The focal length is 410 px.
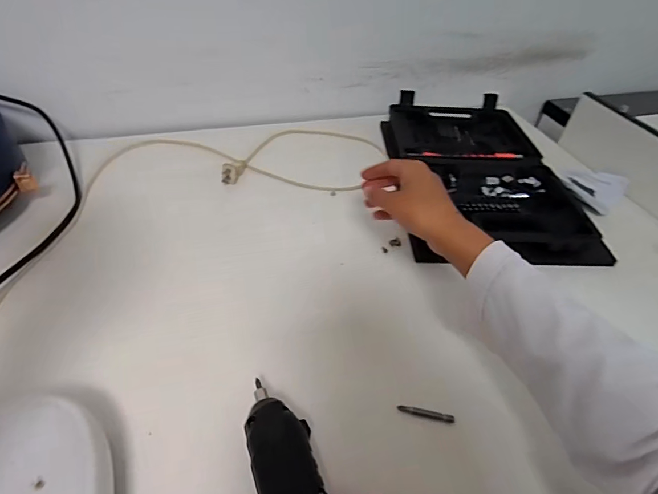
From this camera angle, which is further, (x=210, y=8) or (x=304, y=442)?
(x=210, y=8)

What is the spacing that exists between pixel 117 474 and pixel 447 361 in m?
0.28

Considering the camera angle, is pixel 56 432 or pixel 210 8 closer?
pixel 56 432

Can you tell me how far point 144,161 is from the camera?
591 millimetres

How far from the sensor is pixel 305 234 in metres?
0.51

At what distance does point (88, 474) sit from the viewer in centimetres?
26.5

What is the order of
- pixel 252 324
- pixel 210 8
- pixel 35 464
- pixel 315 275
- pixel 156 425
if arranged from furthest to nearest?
pixel 210 8 > pixel 315 275 > pixel 252 324 > pixel 156 425 > pixel 35 464

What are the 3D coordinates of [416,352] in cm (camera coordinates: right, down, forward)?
(8.3, 10.0, 39.1)

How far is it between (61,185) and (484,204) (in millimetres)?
540

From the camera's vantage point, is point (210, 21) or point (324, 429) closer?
point (324, 429)

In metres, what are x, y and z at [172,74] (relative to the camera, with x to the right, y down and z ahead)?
(-0.256, -0.282, 0.676)

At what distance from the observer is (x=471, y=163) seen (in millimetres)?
595

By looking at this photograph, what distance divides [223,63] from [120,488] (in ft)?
2.07

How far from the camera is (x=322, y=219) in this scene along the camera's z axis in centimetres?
53.0

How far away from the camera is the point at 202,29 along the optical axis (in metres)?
0.67

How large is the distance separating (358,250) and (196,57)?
17.60 inches

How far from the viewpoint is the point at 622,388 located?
9.73 inches

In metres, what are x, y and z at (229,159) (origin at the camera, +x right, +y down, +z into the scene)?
(-0.147, -0.129, 0.609)

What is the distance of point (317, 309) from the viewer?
427mm

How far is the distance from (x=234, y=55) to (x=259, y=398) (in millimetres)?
588

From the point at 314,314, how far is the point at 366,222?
15.9 cm

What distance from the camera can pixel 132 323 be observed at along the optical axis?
401 mm

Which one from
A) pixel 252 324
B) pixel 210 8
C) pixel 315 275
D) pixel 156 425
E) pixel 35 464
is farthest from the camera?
pixel 210 8
